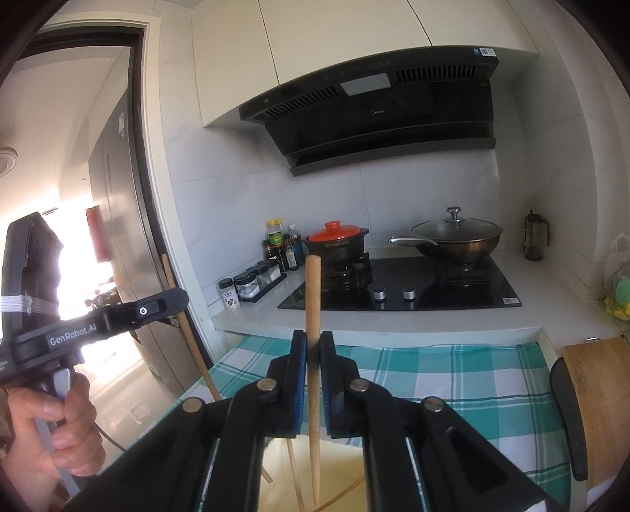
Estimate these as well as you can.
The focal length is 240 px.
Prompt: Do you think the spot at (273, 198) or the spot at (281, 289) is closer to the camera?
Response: spot at (281, 289)

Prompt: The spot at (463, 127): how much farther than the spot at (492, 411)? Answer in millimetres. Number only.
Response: 340

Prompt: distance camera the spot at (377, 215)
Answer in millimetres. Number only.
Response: 1023

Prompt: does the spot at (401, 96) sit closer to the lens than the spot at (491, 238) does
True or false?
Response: false

